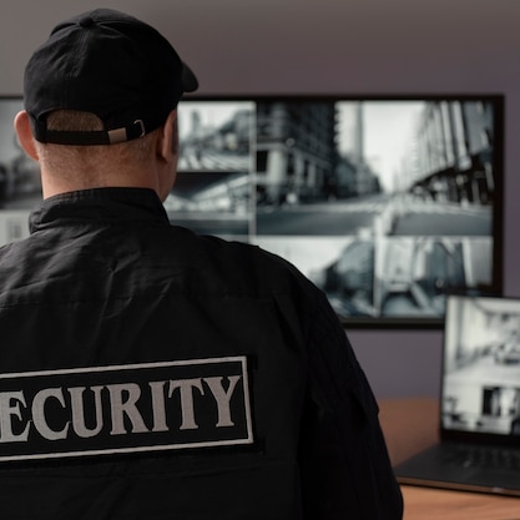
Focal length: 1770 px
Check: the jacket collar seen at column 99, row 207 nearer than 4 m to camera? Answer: Yes
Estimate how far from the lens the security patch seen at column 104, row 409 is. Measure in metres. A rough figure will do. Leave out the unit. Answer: 1.84
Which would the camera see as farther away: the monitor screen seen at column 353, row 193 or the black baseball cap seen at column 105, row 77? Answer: monitor screen
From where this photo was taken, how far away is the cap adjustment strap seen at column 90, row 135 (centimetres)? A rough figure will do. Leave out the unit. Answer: 189
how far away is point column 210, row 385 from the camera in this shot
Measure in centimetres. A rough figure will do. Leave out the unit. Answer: 185
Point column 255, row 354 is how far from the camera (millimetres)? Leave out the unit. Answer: 1844
